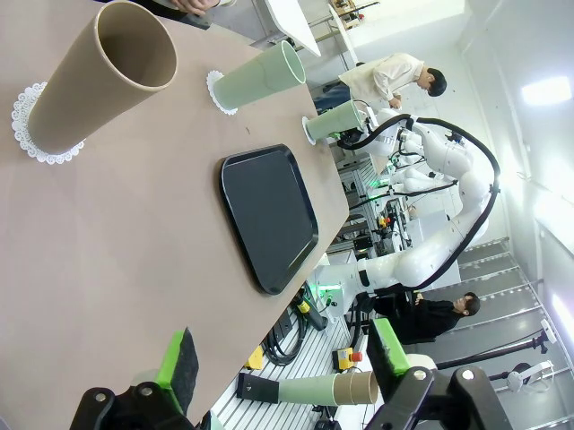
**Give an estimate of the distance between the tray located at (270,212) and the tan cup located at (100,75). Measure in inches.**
19.3 in

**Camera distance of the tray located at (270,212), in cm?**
65.6 cm

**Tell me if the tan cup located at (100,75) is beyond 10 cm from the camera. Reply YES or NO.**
YES

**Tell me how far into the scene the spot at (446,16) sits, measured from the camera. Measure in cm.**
315.6 cm

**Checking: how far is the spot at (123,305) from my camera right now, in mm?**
314 mm

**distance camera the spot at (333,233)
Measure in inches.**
38.1 in

